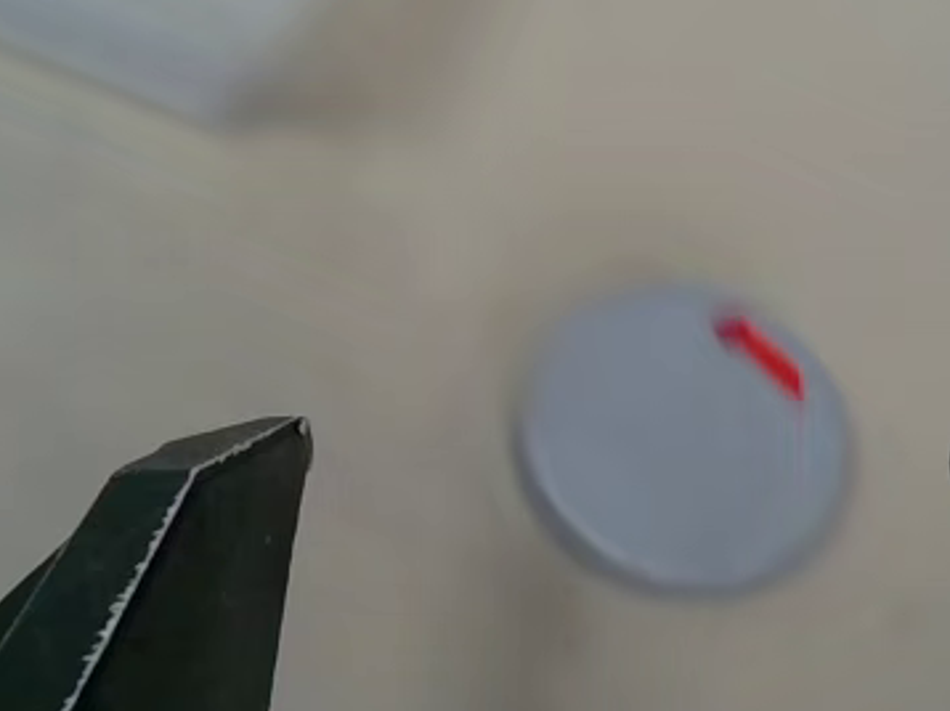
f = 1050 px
<question>the lid how wide
(in mm)</question>
<answer>roughly 57mm</answer>
<question>the depth at the lid, in mm?</question>
<answer>roughly 177mm</answer>
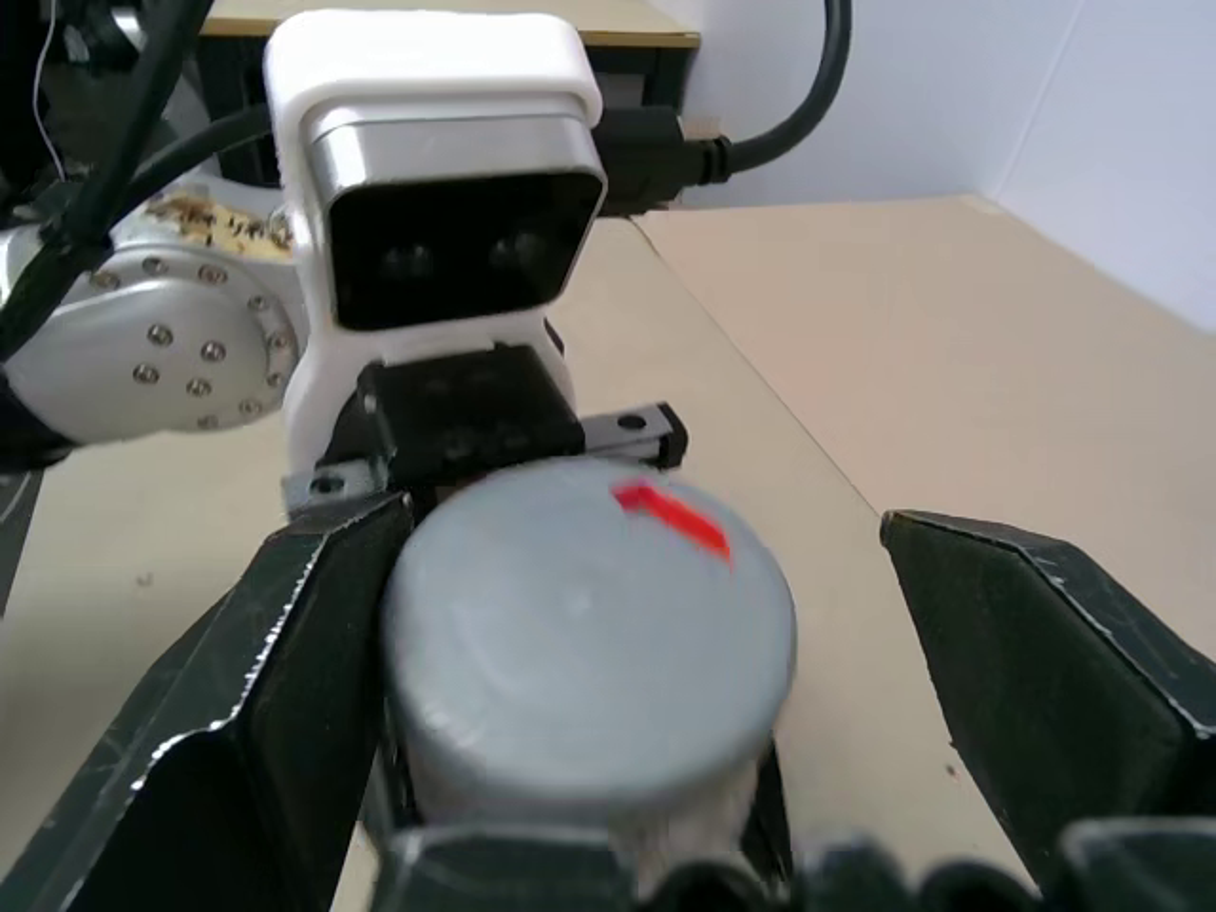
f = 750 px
<question>the depth at the lid, in mm?</question>
<answer>roughly 83mm</answer>
